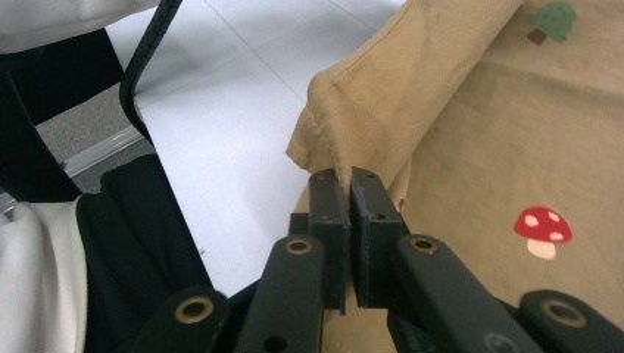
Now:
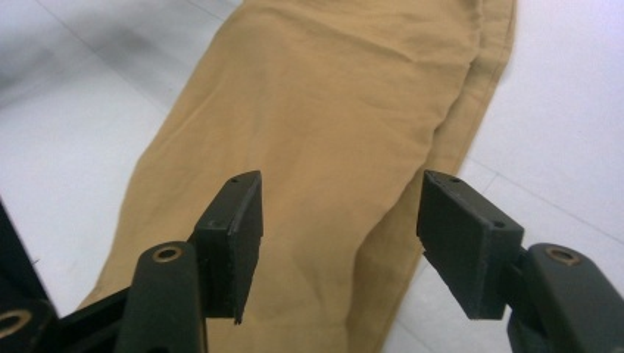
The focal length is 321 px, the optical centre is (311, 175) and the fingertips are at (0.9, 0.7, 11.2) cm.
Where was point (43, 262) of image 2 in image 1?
[209, 256]
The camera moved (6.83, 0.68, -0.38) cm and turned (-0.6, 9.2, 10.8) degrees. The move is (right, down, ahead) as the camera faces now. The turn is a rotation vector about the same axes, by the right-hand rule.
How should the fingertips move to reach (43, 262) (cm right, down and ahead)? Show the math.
Match in image 1: (209, 256)
Lens distortion: small
Without the rotation = (209, 256) rotated by (0.6, -9.2, -10.8) degrees = (168, 281)
Parallax in x = 168 - 43 = 125 px
Pixels from centre = 168 - 311 = -143 px
Depth = (focal length · move right - pixels from centre · move ahead) / parallax = (321 · 6.83 - (-143) · (-0.38)) / 125 = (2192.43 - 54.34) / 125 = 2138.09 / 125 = 17.1 cm
Right of the camera = (x - centre x) · depth / focal length = (43 - 311) · 17.1 / 321 = -14.3 cm
Down from the camera = (y - centre y) · depth / focal length = (262 - 175) · 17.1 / 321 = 4.6 cm
Offset = (right, down, depth) - fingertips = (-14.3, 4.6, 17.1) - (0.9, 0.7, 11.2) = (-15.2, 3.9, 5.9) cm
Between the fingers? no
